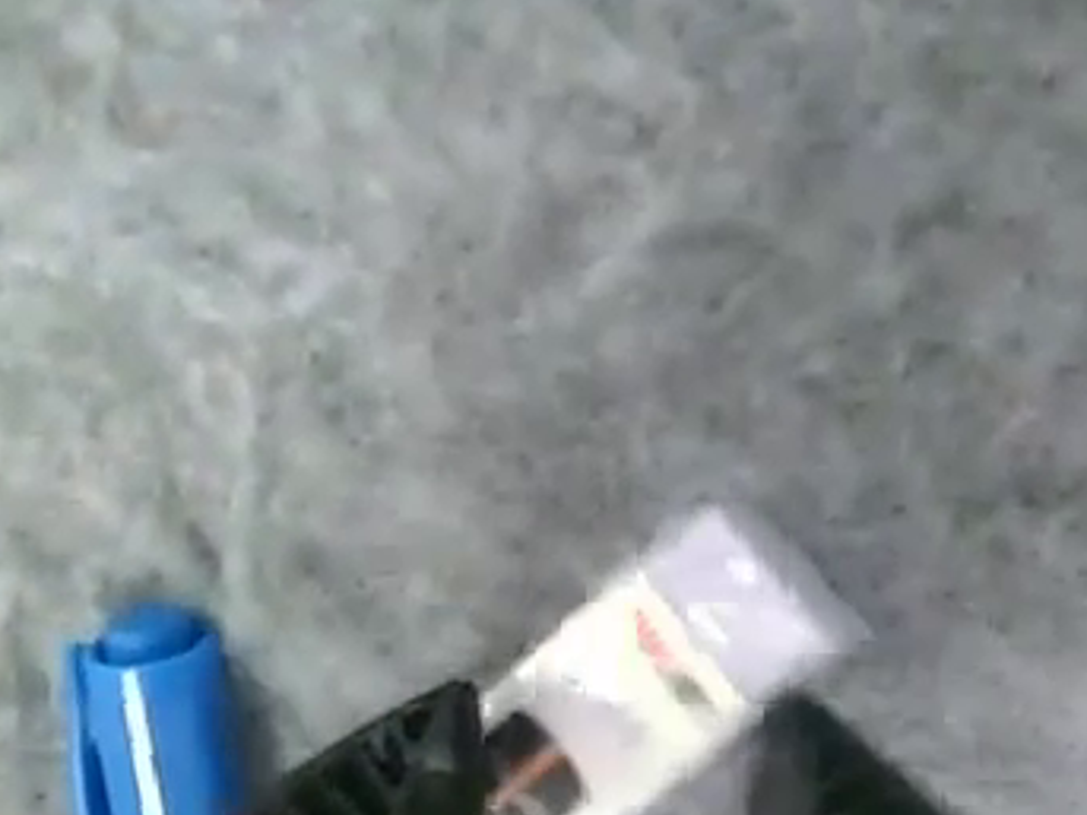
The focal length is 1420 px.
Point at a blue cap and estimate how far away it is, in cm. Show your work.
Position in the image: (160, 778)
Edges: (71, 767), (234, 742)
Size in pixels = √((234 − 71)² + (767 − 742)²) = 165 px
Real size ≈ 1.5 cm
Depth = focal length × real size ÷ size in pixels = 1420 × 1.5 ÷ 165 = 12.9 cm
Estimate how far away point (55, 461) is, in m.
0.131
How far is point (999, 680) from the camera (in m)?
0.132
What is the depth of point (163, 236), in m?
0.124
